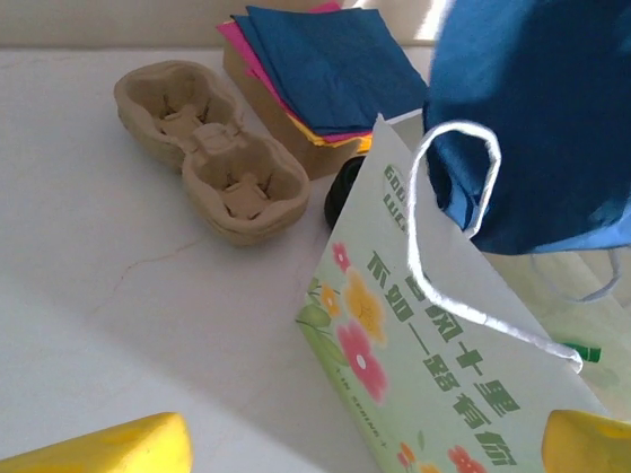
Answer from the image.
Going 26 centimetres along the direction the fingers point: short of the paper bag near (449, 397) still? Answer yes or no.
no
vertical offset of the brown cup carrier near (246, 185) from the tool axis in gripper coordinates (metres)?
down by 0.046 metres
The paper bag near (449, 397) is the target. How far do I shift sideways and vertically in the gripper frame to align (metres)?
right by 0.048 metres, down by 0.099 metres
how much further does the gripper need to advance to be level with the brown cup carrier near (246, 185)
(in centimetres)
37.6 centimetres
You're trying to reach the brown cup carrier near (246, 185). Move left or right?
left
